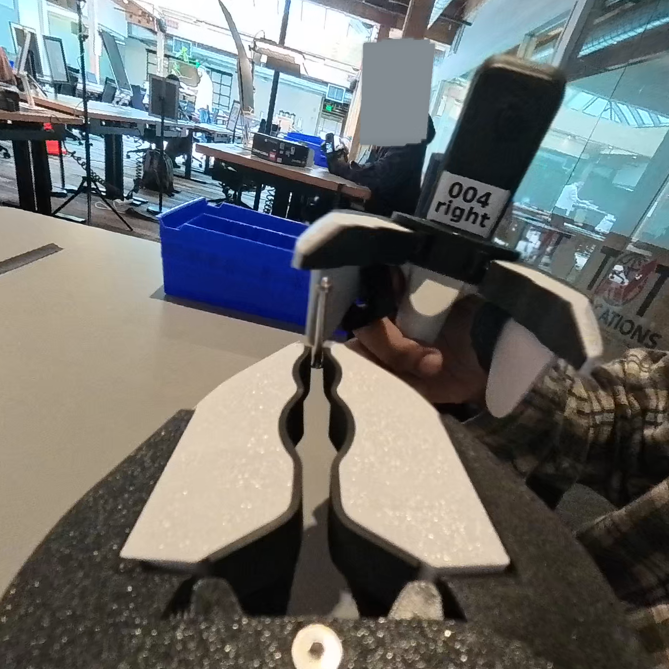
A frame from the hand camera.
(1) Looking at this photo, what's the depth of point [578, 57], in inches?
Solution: 141.9
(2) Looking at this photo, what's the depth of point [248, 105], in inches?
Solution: 85.7
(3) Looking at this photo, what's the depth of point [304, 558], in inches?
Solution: 9.5
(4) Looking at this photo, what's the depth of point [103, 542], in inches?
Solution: 2.4
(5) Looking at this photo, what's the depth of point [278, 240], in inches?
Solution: 27.8
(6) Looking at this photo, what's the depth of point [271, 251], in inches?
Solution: 20.5
